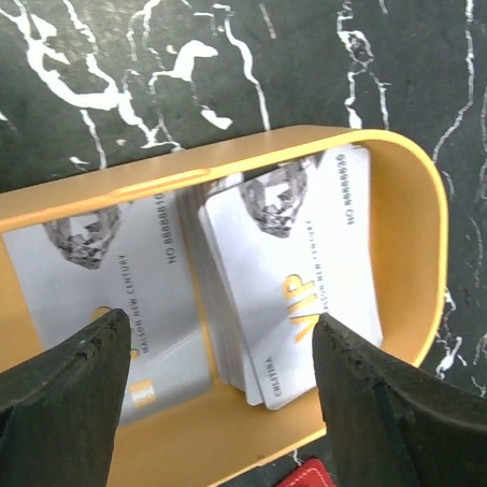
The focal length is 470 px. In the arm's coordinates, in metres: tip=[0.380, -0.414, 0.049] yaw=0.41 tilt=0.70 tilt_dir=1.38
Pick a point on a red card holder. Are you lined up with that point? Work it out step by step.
Red card holder: at (310, 478)
Spot straight below the gripper: (195, 295)
Error right in the image ~ 0.060 m
Error up in the image ~ -0.110 m
Image right, in the arm's axes = (cos(yaw), sin(yaw)) = (cos(0.41), sin(0.41)) = (0.917, 0.399)
Image up, in the arm's axes = (-sin(yaw), cos(yaw)) = (-0.399, 0.917)
Move = error right * image right + error up * image up = 0.060 * (0.917, 0.399) + (-0.110) * (-0.399, 0.917) = (0.099, -0.077) m
Goal = tip + move = (0.380, -0.414) + (0.099, -0.077) = (0.479, -0.491) m
Distance to move = sqrt(0.099**2 + (-0.077)**2) = 0.125 m
Lined up (within 0.02 m)? 0.125 >= 0.02, so no
